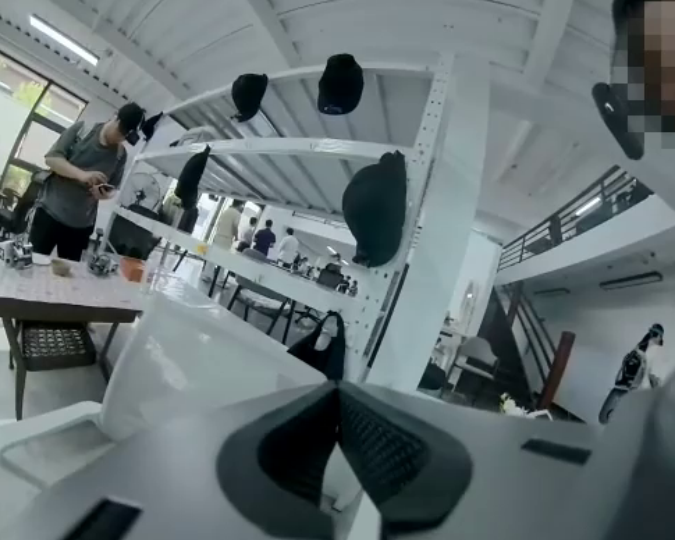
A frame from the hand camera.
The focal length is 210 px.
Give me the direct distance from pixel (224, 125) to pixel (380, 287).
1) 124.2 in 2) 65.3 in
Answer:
2
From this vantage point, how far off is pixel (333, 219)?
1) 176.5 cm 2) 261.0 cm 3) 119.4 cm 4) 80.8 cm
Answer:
3
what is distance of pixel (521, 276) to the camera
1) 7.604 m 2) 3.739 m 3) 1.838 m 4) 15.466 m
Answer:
2
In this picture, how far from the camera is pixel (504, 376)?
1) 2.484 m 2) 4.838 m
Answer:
1
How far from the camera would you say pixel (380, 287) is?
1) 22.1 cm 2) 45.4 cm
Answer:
2
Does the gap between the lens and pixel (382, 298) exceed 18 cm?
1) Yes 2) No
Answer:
1
